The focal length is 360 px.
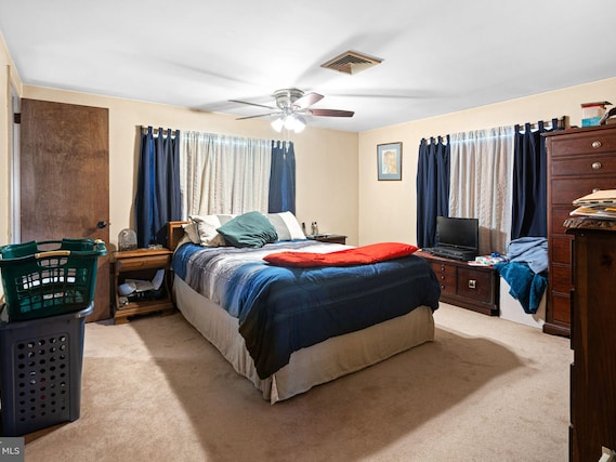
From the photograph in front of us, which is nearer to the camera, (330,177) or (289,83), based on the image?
(289,83)

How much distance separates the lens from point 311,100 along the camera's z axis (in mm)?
3251

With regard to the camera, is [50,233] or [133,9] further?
[50,233]

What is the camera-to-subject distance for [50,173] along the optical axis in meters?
3.39

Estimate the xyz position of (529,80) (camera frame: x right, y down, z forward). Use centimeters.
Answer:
(211, -143, 355)

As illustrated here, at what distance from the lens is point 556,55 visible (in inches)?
116

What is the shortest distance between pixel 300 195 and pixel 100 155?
2.72 m

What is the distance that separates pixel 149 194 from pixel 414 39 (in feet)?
10.2

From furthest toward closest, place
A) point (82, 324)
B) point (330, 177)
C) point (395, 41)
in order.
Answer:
point (330, 177) > point (395, 41) > point (82, 324)

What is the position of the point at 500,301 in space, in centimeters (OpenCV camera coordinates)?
(204, 75, 394)

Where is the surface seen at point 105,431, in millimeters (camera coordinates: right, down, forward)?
(-1113, 1101, 1966)

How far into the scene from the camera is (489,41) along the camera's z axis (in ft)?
8.73

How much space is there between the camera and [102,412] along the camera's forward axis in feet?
7.00

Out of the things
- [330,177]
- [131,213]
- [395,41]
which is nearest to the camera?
[395,41]

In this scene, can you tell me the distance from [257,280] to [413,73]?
91.0 inches

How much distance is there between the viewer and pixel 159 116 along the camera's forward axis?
4.22 m

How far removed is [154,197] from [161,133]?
0.75 m

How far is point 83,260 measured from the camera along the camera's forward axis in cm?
204

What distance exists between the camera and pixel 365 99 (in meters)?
4.07

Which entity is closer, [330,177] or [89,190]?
[89,190]

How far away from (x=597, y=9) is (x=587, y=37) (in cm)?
44

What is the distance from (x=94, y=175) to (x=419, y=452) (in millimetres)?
3642

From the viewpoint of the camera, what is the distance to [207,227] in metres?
3.99
